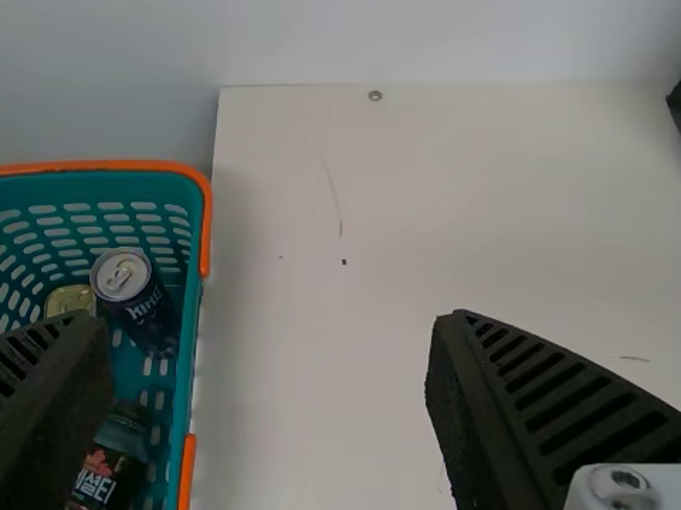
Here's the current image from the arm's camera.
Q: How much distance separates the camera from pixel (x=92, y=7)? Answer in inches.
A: 20
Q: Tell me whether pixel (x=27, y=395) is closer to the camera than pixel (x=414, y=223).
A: Yes
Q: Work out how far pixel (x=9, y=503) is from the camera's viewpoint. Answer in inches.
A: 3
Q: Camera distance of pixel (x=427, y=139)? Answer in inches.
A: 23
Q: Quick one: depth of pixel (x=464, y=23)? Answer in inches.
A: 22
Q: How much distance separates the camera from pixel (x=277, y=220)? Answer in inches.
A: 21
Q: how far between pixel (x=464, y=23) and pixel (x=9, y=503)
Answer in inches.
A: 23
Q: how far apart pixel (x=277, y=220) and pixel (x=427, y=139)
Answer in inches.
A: 7
